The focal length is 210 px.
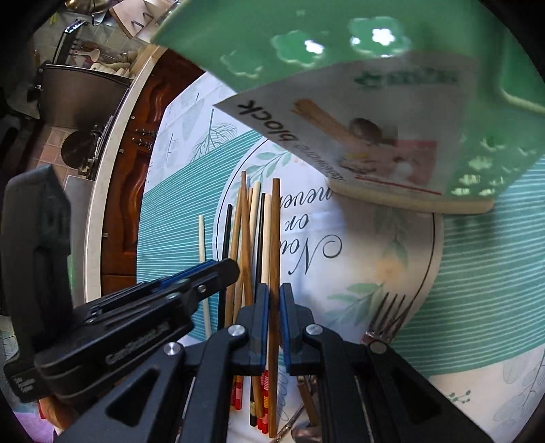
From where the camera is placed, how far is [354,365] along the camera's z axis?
0.063 metres

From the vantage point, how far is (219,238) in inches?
7.99

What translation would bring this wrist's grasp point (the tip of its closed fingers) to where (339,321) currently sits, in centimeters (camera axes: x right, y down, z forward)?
(4.4, 2.3, -0.1)

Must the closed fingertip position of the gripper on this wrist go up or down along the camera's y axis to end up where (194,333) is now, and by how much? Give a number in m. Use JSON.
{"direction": "down", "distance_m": 0.078}

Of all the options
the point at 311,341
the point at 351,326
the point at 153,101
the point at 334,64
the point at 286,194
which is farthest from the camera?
the point at 153,101

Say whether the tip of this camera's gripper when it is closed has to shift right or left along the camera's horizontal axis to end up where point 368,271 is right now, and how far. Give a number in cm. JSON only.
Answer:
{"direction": "right", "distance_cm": 6.0}

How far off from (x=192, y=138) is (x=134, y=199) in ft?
1.011

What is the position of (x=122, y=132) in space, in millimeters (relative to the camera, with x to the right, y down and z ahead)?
(-413, -277, 405)

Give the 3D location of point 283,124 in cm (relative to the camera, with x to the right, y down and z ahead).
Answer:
(0.3, -3.4, 5.9)

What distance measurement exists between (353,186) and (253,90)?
3.49 inches

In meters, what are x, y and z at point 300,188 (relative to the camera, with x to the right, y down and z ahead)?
(0.021, -0.035, 0.158)

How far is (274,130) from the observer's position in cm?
6.3

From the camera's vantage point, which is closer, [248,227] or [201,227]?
[248,227]

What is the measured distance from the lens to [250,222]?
17.7 cm

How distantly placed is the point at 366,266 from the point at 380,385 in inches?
3.36

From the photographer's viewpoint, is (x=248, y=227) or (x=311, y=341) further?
(x=248, y=227)

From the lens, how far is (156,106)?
52.2 cm

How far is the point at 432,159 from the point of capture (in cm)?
5.3

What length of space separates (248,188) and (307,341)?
0.481ft

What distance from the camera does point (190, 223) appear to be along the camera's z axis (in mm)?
235

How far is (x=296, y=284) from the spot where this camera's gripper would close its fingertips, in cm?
2.6

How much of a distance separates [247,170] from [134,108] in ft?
1.882

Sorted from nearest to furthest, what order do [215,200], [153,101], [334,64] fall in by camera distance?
[334,64], [215,200], [153,101]

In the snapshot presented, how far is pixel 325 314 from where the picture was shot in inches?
5.30

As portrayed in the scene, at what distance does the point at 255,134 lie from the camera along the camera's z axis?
196 millimetres

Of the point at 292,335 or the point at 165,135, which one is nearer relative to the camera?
the point at 292,335

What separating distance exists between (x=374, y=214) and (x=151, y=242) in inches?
12.42
